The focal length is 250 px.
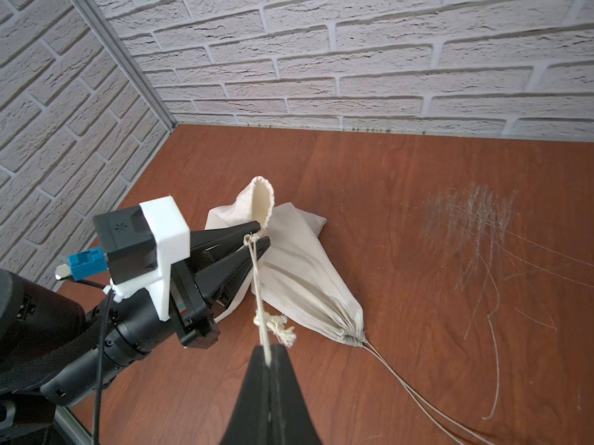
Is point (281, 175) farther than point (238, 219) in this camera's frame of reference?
Yes

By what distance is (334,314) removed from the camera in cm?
36.8

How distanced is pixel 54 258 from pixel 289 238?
2.217 ft

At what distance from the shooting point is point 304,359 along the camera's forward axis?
38.9cm

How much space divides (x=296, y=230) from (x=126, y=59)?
2.383ft

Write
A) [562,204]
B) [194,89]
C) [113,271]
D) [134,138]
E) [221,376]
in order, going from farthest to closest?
[134,138], [194,89], [562,204], [221,376], [113,271]

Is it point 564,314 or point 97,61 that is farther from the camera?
point 97,61

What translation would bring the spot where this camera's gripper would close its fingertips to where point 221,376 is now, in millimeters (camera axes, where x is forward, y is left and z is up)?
(304, 115, -184)

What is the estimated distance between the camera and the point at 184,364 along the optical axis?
42.0 cm

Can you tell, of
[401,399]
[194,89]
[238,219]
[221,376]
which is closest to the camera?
[238,219]

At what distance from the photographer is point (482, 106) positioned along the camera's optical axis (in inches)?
19.70

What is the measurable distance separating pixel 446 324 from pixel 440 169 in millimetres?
268

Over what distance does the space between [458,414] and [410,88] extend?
49.8 centimetres

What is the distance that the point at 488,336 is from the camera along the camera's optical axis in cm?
36.1

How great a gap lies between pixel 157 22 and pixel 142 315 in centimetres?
68.1

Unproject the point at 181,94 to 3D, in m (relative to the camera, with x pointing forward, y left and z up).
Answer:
(0.731, 0.358, 0.369)

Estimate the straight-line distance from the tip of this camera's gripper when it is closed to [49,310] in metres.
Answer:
0.157

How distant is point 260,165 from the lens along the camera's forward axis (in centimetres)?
62.5

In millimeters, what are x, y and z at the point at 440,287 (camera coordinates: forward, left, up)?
(403, -213, -91)

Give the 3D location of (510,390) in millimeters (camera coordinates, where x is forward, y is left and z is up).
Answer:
(331, -252, -187)

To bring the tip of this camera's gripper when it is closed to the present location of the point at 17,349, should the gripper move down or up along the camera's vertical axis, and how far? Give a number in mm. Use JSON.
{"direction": "down", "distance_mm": 20}

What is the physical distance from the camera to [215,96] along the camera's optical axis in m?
0.691

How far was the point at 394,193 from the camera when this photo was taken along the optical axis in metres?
0.501

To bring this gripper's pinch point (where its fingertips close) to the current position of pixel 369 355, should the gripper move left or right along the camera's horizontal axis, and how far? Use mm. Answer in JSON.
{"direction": "right", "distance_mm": 111}

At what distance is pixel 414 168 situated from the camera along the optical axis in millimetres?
520

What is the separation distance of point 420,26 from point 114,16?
0.719 m

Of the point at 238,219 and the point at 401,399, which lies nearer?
the point at 238,219
